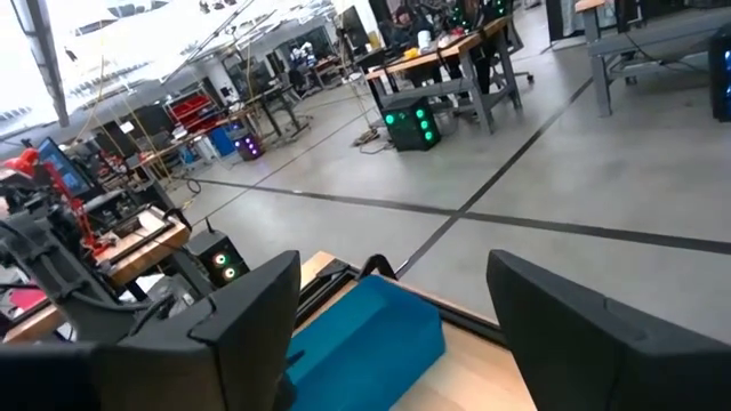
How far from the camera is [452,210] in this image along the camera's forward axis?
8.228 ft

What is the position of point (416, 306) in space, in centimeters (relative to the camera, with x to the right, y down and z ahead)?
(8.9, 17.5, 62.7)

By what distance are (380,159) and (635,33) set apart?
2.348m

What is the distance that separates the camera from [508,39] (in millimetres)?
3454

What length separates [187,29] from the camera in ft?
17.202

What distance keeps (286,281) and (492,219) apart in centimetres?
228.6

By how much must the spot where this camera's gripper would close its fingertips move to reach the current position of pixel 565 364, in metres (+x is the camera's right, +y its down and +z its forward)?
(0.029, 0.013, -0.036)

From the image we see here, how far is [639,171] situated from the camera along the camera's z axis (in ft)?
6.640

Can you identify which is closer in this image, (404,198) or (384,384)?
(384,384)

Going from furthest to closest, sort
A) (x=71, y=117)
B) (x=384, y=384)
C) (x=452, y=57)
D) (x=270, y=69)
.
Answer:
(x=270, y=69)
(x=71, y=117)
(x=452, y=57)
(x=384, y=384)

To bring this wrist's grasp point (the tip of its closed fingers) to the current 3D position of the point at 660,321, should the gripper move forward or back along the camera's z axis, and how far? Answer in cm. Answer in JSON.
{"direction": "back", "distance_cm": 4.4}

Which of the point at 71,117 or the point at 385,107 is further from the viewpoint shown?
the point at 71,117

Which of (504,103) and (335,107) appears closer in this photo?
(504,103)

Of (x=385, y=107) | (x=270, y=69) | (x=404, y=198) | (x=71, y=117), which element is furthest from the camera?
(x=270, y=69)

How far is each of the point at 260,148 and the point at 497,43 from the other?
4.383m

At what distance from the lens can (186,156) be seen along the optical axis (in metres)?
6.458

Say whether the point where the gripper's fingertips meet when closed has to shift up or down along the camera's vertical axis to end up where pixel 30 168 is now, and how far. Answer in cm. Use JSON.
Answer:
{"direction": "up", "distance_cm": 19.1}

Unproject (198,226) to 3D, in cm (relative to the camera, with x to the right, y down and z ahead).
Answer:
(-199.6, 28.2, 445.9)

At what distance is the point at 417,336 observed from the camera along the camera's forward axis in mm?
516

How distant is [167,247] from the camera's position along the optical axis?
1730mm

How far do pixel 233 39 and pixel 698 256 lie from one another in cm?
590.7

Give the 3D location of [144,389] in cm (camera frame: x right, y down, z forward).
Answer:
(-2.6, 2.2, 4.3)

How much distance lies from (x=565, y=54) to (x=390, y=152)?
7.860ft

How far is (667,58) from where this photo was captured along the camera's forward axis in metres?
2.424

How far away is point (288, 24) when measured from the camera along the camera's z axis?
5825 mm

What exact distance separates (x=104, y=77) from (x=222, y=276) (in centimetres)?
409.7

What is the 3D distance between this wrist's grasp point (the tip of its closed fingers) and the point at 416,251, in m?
2.199
